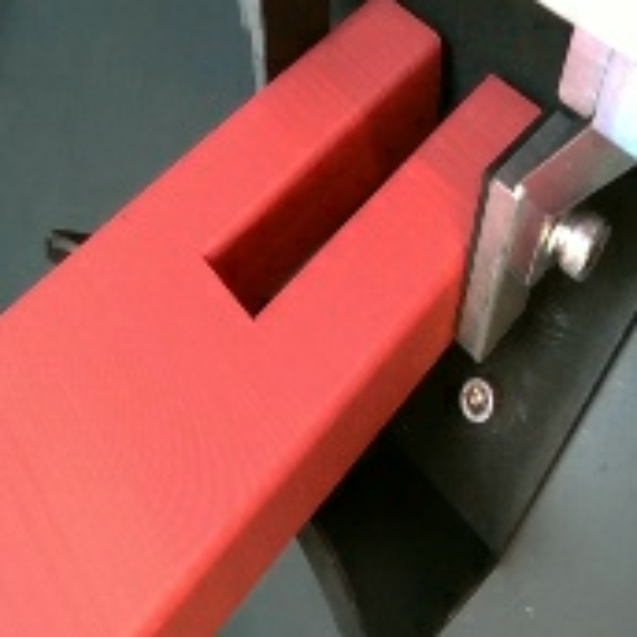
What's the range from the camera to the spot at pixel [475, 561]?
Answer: About 0.148 meters
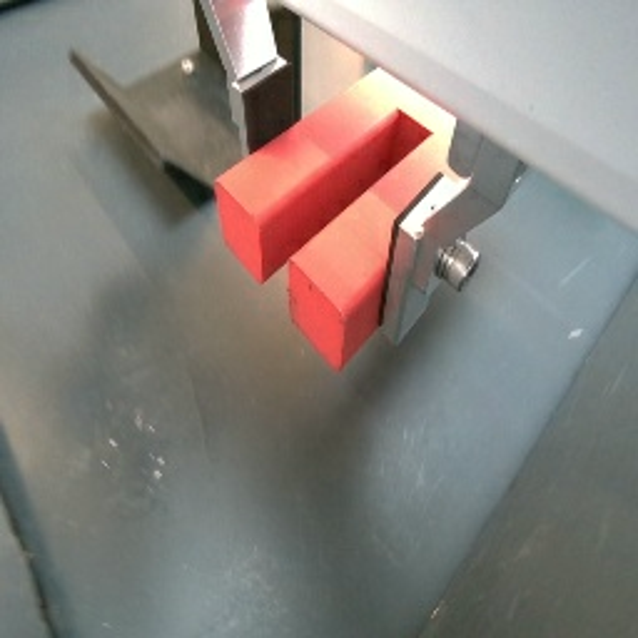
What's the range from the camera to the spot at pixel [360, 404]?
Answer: About 0.188 meters
